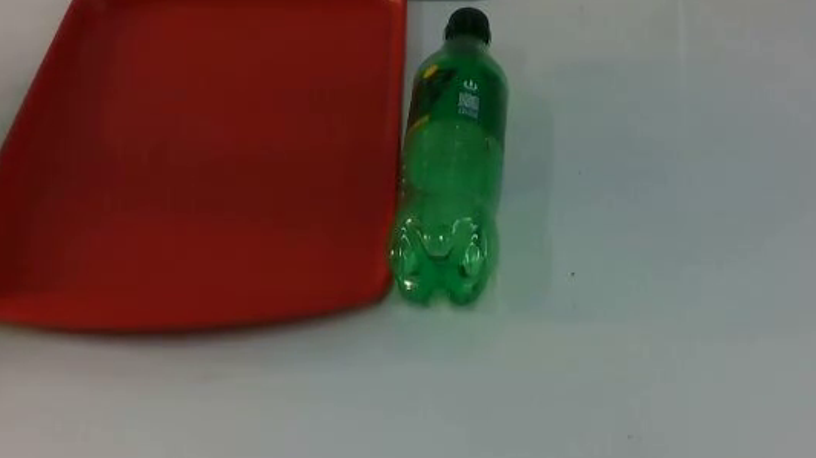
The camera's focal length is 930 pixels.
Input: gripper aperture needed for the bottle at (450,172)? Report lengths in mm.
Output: Around 58 mm across.
